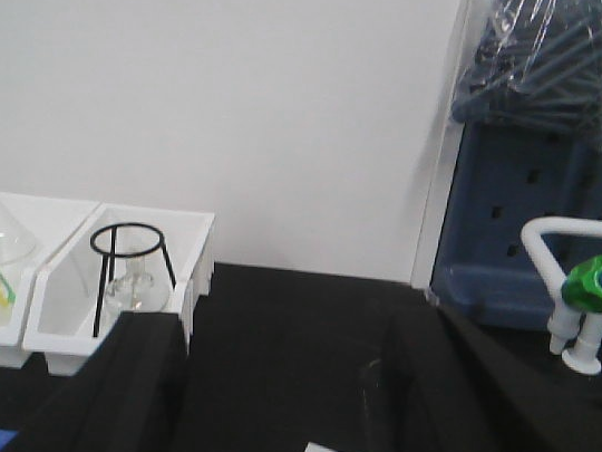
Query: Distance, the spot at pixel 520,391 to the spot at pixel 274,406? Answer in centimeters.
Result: About 53.7 centimeters, straight-line.
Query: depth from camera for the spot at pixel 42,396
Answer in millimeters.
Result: Looks like 570 millimeters.
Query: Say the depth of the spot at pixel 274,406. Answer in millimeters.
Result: Roughly 591 millimeters from the viewpoint.
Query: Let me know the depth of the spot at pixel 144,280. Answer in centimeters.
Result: The spot at pixel 144,280 sits about 65.8 centimeters away.
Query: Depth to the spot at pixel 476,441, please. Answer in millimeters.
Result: 79 millimeters or so.
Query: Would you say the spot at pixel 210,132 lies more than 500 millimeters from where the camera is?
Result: yes
